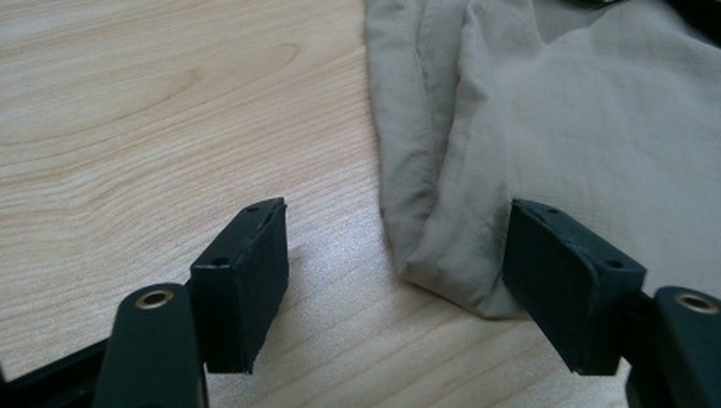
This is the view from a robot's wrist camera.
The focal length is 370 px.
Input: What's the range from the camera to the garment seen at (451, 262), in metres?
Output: around 0.091 metres
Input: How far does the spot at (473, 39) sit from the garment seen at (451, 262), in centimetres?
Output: around 9.1 centimetres
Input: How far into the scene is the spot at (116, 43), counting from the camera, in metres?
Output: around 0.161 metres
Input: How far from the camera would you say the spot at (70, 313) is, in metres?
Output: around 0.101 metres
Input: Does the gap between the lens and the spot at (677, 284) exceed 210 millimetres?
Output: no
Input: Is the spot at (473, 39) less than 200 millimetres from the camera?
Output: yes
